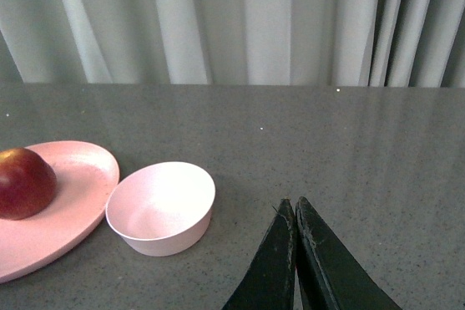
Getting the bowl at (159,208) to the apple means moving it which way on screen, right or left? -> Left
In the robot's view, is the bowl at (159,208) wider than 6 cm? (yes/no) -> Yes
